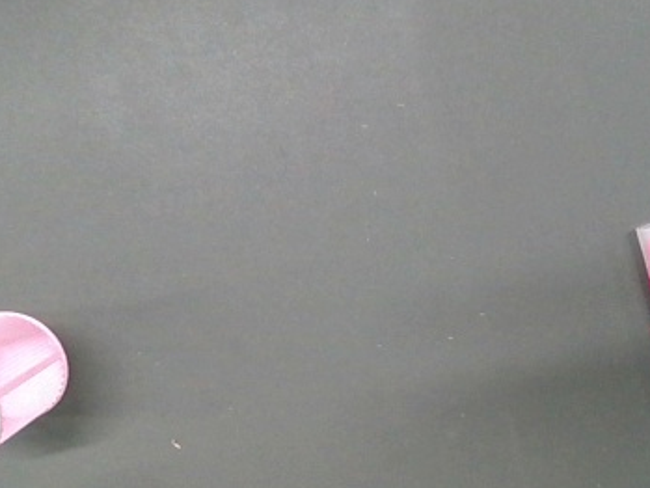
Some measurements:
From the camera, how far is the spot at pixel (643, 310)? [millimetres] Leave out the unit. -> 481
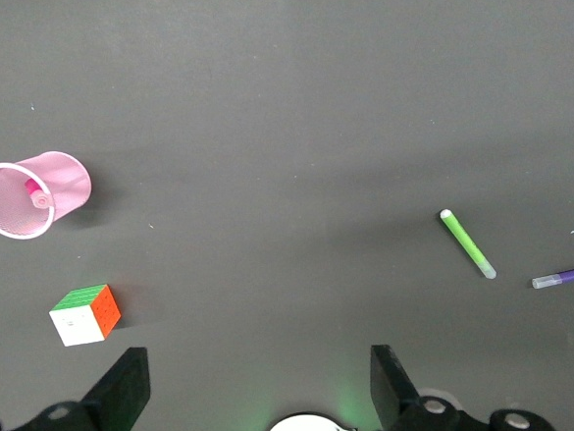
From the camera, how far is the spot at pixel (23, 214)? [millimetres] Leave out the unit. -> 471
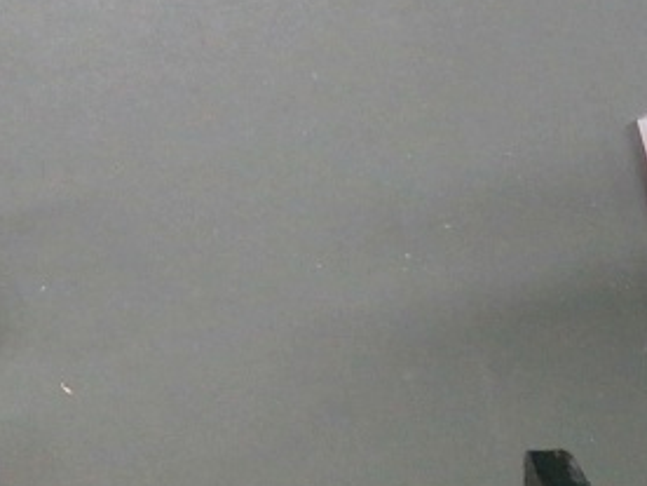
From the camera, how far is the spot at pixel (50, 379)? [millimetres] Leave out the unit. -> 546
